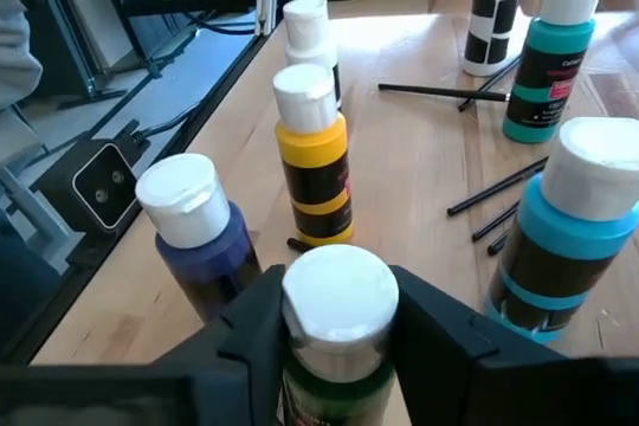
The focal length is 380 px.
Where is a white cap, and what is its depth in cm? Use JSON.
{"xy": [611, 152], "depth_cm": 10.7}
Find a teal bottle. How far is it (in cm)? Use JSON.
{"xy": [559, 36], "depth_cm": 21.5}
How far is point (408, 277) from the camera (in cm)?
9.4
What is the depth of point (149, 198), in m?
0.122
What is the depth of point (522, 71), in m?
0.241
